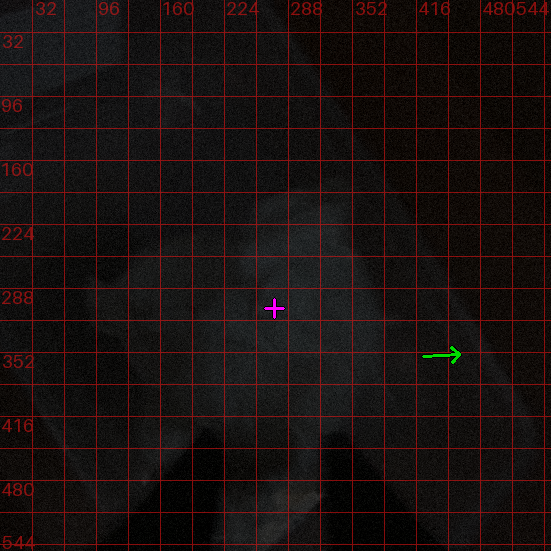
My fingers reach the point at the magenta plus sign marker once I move 0.00 metres right, 0.02 metres up and 0.03 metres forward.
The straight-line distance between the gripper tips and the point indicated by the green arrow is 0.18 metres.
